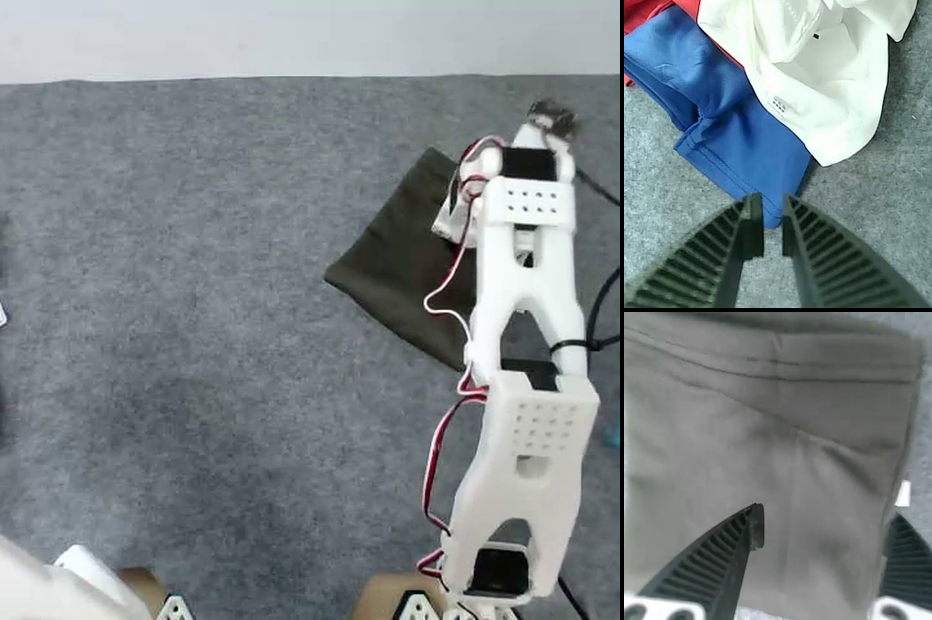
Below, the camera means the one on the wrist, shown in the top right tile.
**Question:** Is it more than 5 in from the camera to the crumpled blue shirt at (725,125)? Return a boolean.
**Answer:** true

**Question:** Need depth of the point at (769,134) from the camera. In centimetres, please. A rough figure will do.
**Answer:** 30 cm

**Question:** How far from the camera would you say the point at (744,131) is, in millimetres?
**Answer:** 303 mm

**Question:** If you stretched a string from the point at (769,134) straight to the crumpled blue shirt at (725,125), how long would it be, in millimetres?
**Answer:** 35 mm

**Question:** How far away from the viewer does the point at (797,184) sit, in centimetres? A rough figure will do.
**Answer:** 28 cm

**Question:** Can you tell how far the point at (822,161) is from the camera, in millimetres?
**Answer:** 250 mm

